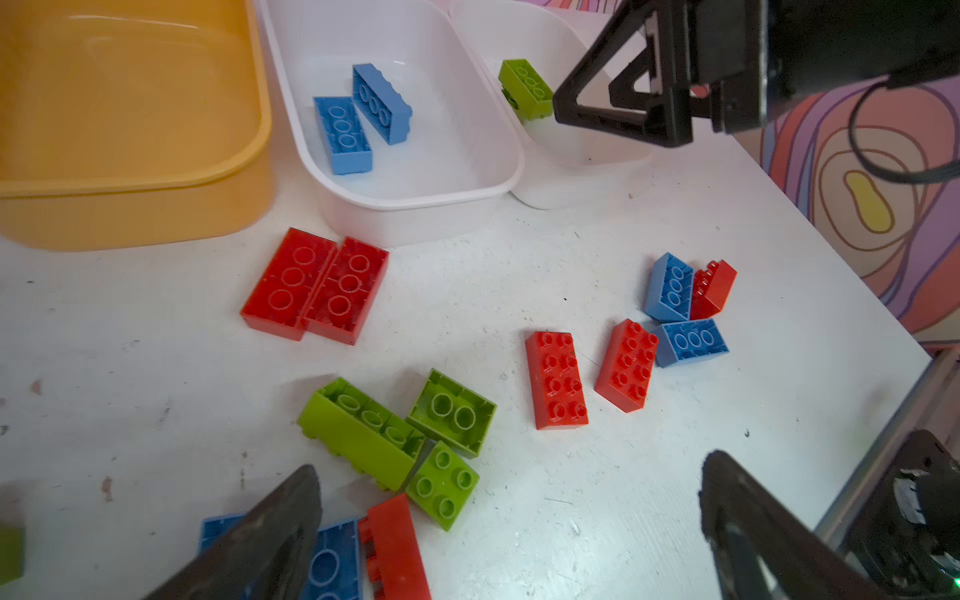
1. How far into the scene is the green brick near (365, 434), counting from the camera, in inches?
It's about 6.9 in away.
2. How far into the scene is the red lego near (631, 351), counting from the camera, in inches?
It's about 10.7 in away.
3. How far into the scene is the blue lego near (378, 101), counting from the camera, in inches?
It's about 11.8 in away.
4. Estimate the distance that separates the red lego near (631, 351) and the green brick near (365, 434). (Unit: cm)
20.7 cm or so.
